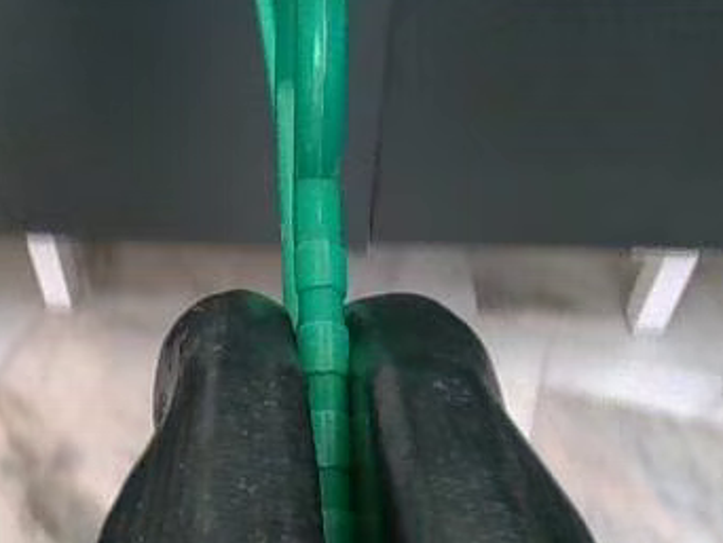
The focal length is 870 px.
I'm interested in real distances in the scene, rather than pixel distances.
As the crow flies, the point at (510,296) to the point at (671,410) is 23.7 centimeters.
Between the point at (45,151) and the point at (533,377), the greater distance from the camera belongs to the point at (533,377).
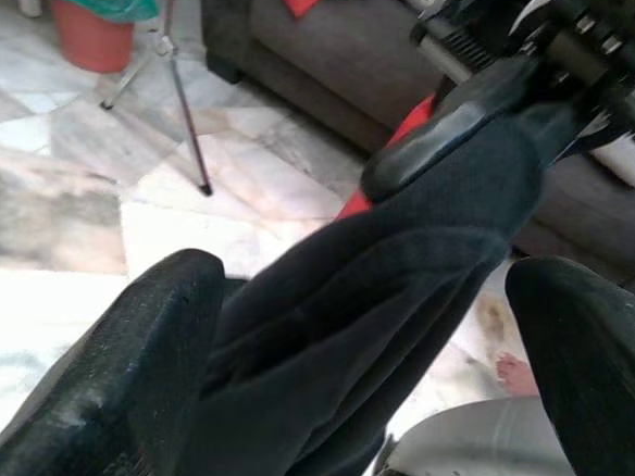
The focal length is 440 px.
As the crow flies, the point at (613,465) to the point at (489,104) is 11.0 centimeters.
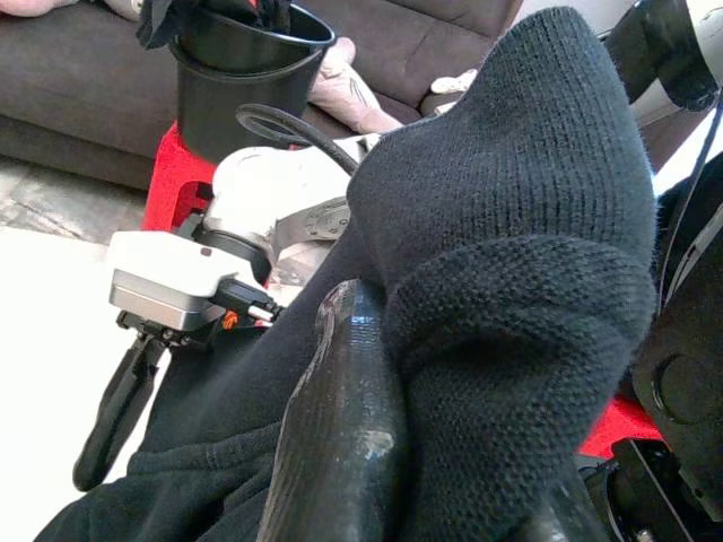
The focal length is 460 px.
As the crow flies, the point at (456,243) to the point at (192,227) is 27.0 centimeters.
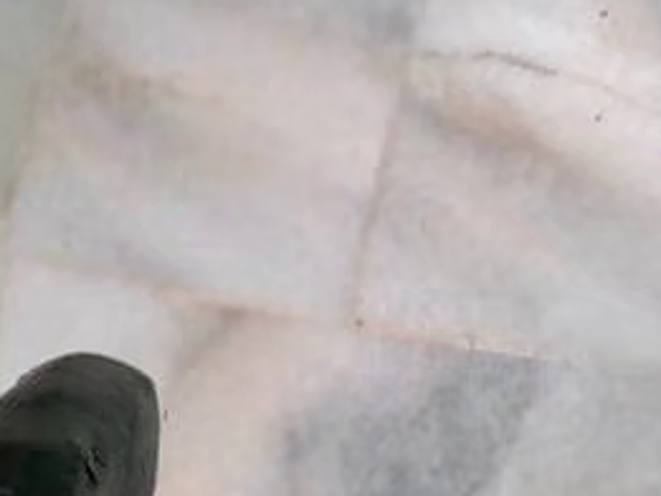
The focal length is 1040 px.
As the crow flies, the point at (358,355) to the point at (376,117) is 17.4 centimeters.
